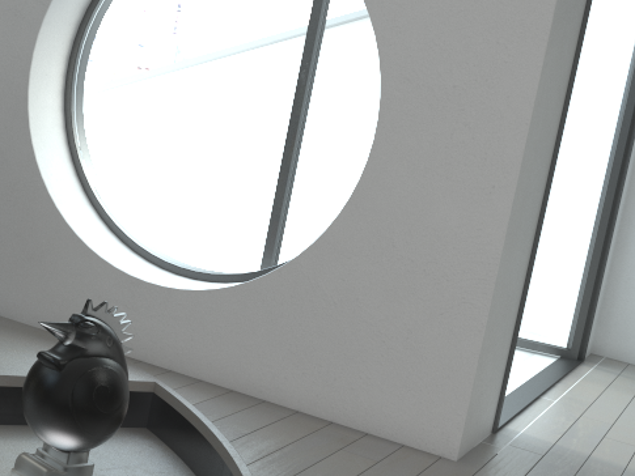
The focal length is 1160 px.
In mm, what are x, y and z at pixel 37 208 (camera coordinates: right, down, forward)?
(-1116, -116, 4543)

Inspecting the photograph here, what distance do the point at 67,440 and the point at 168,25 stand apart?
32.9m

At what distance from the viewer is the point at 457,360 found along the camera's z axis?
396cm

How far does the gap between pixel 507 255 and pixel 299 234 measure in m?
37.6

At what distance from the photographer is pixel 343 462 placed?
145 inches

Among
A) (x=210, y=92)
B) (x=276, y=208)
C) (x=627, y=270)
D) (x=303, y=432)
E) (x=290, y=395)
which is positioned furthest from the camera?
(x=210, y=92)

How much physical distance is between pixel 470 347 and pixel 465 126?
2.41 ft

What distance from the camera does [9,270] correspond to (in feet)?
15.1

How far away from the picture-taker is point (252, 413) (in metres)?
4.00

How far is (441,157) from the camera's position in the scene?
3.96 meters

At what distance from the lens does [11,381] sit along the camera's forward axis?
382 cm

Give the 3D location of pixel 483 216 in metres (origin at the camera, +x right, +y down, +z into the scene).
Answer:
(0.54, -0.07, 3.91)

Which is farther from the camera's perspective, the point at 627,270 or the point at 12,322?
the point at 627,270

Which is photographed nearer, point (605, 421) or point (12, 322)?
point (12, 322)

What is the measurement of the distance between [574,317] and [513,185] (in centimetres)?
2440

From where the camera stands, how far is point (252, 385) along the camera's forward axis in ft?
13.9

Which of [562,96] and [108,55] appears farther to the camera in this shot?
[108,55]

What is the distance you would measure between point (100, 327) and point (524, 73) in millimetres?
1601

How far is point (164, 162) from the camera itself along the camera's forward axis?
80.9 ft

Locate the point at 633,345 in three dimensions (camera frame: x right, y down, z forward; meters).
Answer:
(1.74, 0.60, 6.71)

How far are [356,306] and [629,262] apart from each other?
10.1 ft

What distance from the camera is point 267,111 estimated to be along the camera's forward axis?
24535 millimetres

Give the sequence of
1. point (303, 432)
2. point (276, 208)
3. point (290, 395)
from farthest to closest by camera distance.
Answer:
1. point (276, 208)
2. point (290, 395)
3. point (303, 432)
